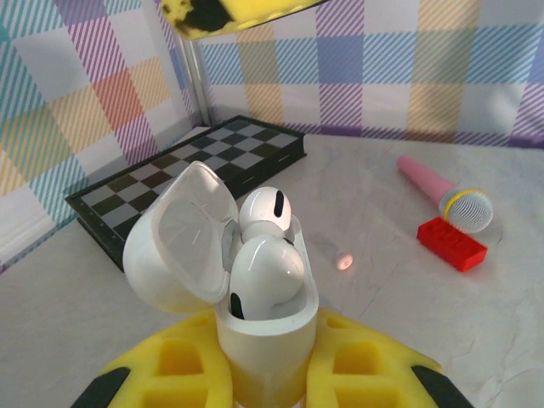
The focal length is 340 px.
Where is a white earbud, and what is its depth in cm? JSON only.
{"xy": [267, 275], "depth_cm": 6.3}
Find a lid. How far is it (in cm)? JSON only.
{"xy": [176, 261], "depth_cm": 5.7}
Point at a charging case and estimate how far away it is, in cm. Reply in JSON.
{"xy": [182, 246], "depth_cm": 6.2}
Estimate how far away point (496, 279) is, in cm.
33.5
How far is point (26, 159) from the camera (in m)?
0.486
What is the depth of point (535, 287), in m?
0.322
